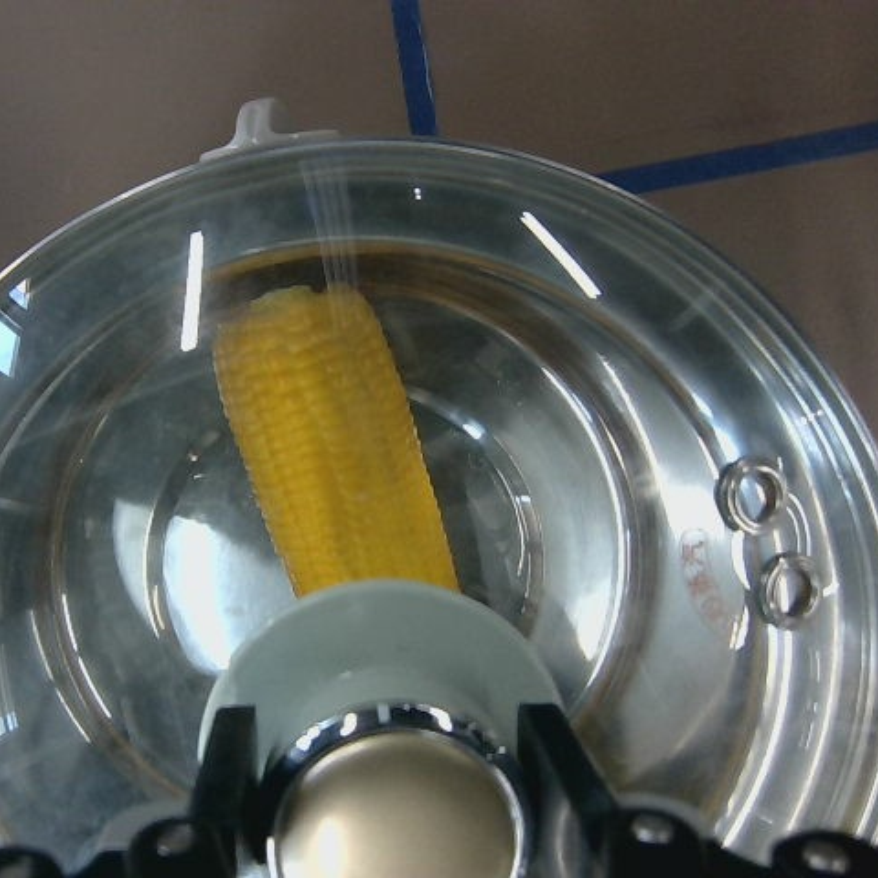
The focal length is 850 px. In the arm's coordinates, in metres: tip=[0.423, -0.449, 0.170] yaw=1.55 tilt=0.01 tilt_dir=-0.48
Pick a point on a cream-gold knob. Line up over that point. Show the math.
Cream-gold knob: pixel (399, 805)
Where the gripper would land: (386, 751)
Offset right in the image ≈ 0.000 m
Offset up in the image ≈ 0.004 m
Image right, in the arm's axes = (cos(yaw), sin(yaw)) = (cos(1.55), sin(1.55)) = (0.021, 1.000)
Image up, in the arm's axes = (-sin(yaw), cos(yaw)) = (-1.000, 0.021)
Move = offset right * image right + offset up * image up = 0.000 * (0.021, 1.000) + 0.004 * (-1.000, 0.021) = (-0.004, 0.000) m
New position = tip + move = (0.423, -0.449) + (-0.004, 0.000) = (0.419, -0.449) m
Length of the move = sqrt((-0.004)^2 + 0.000^2) = 0.004 m
Lined up before moving (within 0.02 m)? 0.004 < 0.02, so yes
